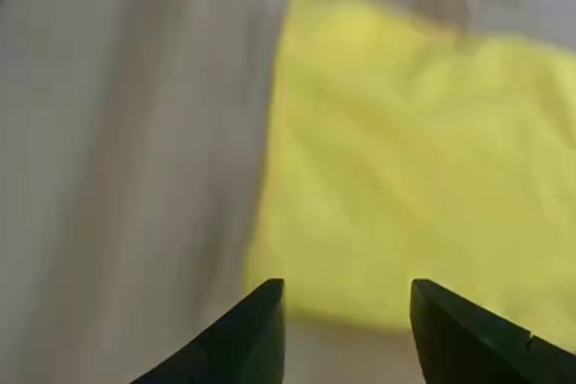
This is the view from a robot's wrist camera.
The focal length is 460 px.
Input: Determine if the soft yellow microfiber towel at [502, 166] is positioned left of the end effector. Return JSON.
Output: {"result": false}
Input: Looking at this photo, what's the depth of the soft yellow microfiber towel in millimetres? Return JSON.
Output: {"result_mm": 246}
